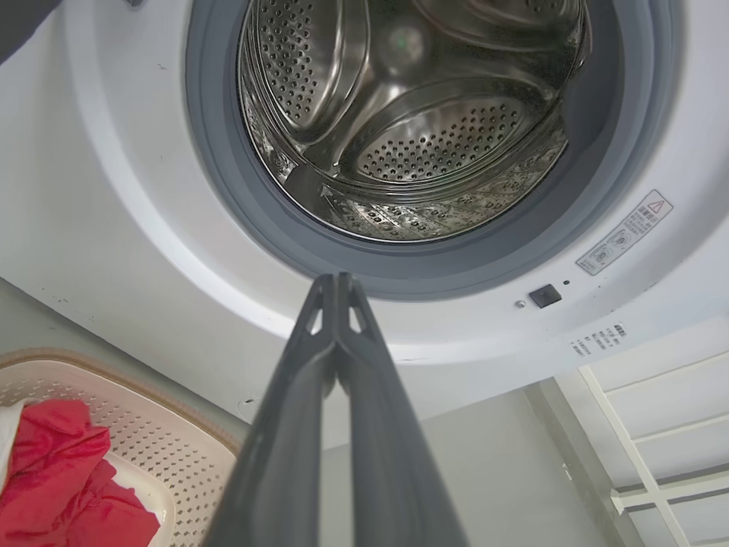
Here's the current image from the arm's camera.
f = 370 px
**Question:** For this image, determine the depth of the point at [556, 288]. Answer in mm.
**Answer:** 352 millimeters

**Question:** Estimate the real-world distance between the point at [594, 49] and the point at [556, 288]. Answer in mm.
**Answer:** 196 millimeters

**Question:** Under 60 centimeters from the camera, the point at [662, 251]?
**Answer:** yes

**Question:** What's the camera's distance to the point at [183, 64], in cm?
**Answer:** 25.9 centimeters

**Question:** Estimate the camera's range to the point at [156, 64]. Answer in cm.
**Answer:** 26.0 centimeters

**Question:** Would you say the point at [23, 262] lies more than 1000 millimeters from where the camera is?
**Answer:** no

